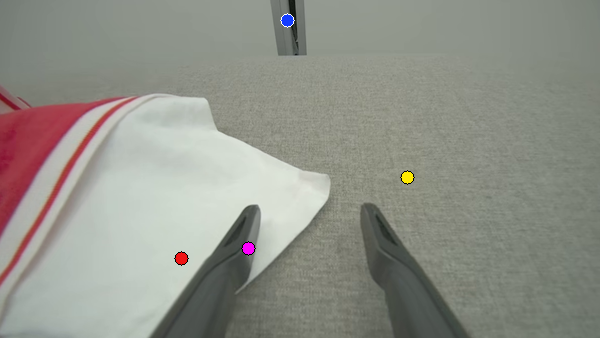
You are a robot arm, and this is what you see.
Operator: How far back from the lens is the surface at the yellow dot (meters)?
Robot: Around 0.132 m
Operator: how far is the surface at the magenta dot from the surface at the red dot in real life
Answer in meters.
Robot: Around 0.035 m
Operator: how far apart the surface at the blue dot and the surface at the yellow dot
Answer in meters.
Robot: Around 0.532 m
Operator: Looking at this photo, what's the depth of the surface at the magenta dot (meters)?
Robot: Around 0.083 m
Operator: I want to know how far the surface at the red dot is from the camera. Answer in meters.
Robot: Around 0.099 m
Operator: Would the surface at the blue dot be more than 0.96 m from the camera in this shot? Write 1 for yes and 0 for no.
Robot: 0
